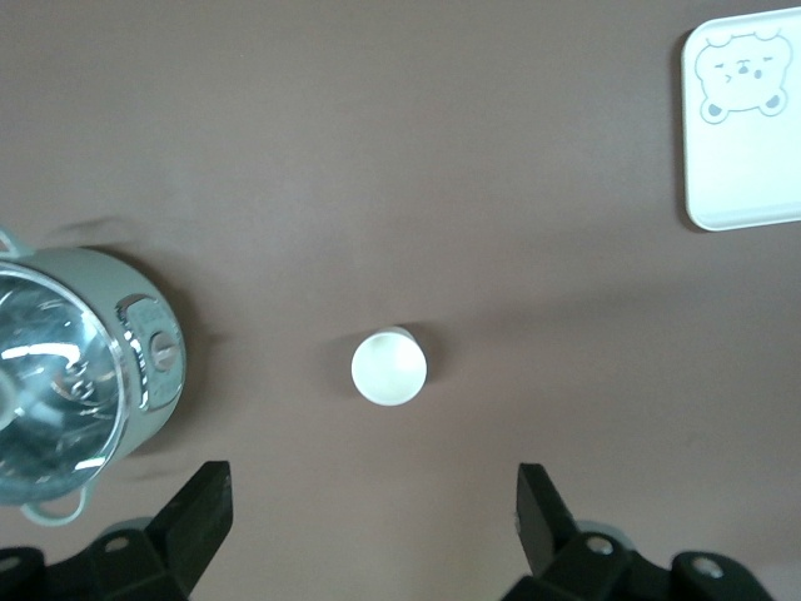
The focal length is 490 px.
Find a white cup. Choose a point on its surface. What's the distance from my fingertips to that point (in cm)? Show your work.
Where the fingertips would meet: at (374, 489), depth ≈ 16.4 cm
White cup: at (388, 368), depth ≈ 51.0 cm
Ahead = object depth - fingertip depth = 51.0 - 16.4 = 34.6 cm
Right of the fingertips ≈ -0.6 cm
Down from the fingertips ≈ 0.4 cm
Total distance = √(ahead² + right² + down²) = √(34.6² + (-0.6)² + 0.4²) = 34.6 cm
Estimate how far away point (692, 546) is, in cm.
62.0
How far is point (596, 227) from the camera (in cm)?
55.5
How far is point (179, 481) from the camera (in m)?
0.617
